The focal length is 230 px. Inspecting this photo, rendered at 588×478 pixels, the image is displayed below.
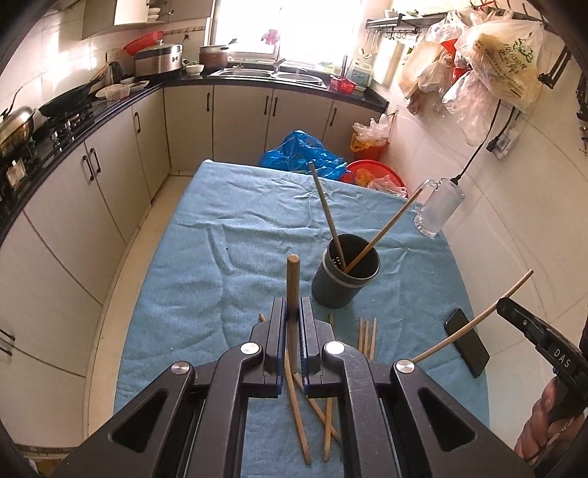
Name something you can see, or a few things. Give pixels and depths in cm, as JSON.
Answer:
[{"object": "cup", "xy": [345, 275], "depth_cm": 28.9}]

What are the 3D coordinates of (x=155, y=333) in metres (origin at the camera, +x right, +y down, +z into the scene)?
(-0.203, 0.131, 0.271)

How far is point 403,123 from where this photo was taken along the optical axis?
981 millimetres

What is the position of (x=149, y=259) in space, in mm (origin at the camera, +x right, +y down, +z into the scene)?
(-819, 83, 1108)

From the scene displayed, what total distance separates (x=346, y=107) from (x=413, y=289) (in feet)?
4.011

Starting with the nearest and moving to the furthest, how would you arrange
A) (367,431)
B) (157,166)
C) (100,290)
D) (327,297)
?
1. (367,431)
2. (327,297)
3. (100,290)
4. (157,166)

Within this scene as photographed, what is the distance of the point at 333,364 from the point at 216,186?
1.624 feet

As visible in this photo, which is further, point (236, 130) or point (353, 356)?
point (236, 130)

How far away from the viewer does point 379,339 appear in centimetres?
34.0

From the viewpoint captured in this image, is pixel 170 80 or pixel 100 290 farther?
pixel 170 80

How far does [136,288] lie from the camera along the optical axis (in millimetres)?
986

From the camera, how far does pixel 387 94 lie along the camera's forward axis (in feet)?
3.686

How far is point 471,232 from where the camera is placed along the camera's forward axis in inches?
22.43

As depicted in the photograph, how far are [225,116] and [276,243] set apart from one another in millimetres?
1220

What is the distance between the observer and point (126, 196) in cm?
98.7

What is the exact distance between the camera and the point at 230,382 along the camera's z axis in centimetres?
5.7

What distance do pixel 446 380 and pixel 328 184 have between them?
1.779 feet

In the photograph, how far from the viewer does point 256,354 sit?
0.235ft
